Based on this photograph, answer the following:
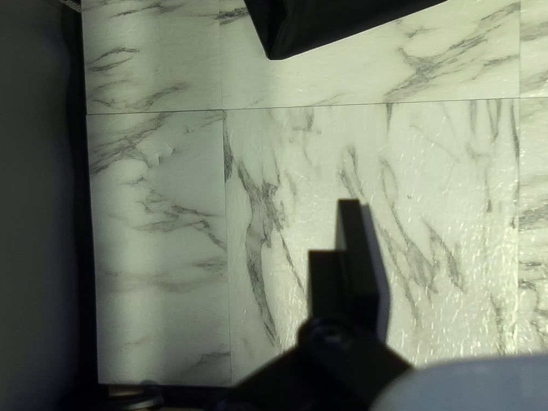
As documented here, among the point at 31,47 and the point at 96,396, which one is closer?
the point at 31,47

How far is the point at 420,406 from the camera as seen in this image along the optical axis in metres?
0.071

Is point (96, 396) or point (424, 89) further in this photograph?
point (96, 396)

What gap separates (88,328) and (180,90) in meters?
0.292

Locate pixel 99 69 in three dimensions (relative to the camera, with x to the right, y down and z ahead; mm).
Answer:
(-193, -150, 661)

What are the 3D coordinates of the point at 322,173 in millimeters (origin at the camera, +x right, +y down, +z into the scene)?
(52, -34, 628)

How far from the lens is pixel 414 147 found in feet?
2.003

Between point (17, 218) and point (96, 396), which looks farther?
point (96, 396)

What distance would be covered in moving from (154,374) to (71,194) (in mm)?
225

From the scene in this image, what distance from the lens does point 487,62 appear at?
594mm

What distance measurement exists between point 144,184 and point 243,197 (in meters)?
0.113

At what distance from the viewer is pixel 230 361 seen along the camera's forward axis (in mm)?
655

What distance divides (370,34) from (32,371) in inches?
19.44

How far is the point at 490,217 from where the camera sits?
0.601 meters

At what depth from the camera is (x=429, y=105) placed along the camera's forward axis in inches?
23.86

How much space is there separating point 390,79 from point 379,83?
0.040 feet

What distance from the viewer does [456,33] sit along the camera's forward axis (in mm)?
598

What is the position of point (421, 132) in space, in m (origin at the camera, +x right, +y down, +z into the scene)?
(0.153, -0.075, 0.608)

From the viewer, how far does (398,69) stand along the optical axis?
1.999 ft

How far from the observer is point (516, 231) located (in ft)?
1.960

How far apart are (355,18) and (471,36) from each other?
0.118 meters
